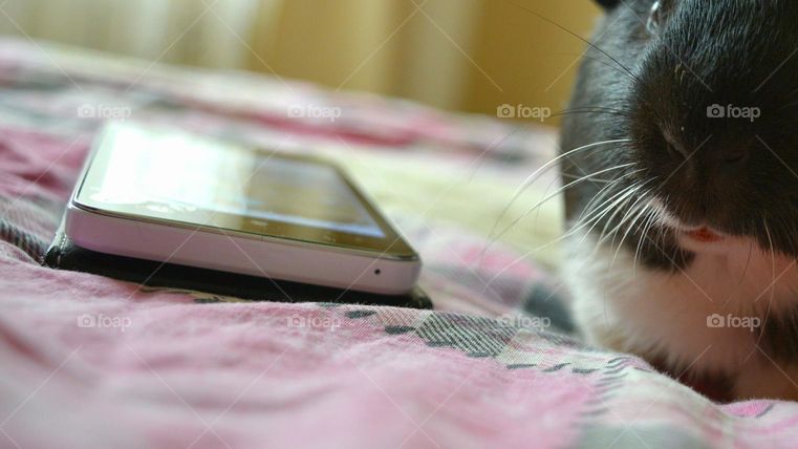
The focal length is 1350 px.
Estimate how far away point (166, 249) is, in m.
0.246
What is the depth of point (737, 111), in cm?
23.4
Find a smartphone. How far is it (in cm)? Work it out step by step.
Pixel: (233, 211)
Edge pixels: (79, 179), (418, 255)
Span in pixels = sqrt((418 - 79)^2 + (255 - 179)^2) = 347 px
Actual span: about 6.9 cm
Depth = focal length * actual span / span in pixels = 1350 * 6.9 / 347 = 26.8 cm
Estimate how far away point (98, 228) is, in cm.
24.4
